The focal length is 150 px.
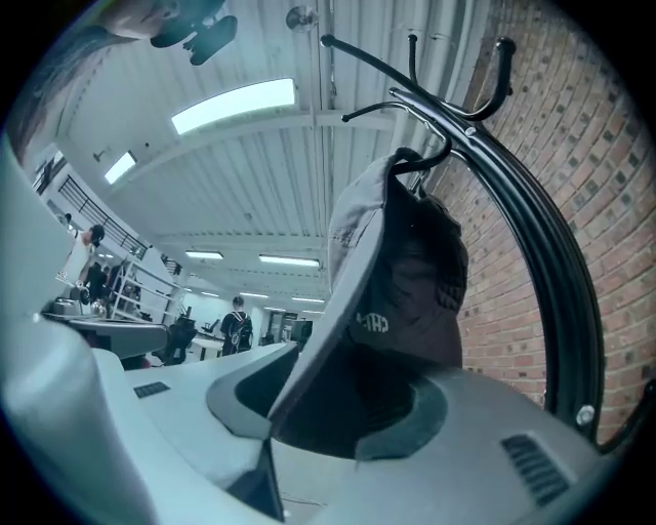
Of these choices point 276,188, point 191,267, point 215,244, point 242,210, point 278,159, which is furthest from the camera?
point 191,267

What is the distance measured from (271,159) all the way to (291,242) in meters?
1.56

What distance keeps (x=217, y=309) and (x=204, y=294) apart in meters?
0.69

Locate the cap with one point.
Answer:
[399,266]

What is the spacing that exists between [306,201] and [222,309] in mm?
4420

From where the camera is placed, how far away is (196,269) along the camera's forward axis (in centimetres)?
379.2

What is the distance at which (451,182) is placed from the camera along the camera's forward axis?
989mm

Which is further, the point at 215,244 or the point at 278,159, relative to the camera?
the point at 215,244

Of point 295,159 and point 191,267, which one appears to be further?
point 191,267

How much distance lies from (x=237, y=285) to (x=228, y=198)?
290.2 cm

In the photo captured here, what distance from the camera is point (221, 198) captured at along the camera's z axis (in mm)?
2125

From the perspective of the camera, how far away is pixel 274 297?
14.654 ft

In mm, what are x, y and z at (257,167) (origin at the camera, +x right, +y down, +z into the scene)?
(-913, -1201, 1699)

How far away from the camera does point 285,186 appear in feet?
6.45

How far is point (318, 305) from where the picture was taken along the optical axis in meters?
4.66

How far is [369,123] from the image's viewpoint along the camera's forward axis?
1092 mm

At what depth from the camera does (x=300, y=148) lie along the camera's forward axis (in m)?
1.50

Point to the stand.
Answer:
(532,236)

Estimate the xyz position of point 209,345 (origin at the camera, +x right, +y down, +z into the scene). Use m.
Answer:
(-2.428, 1.697, 2.453)
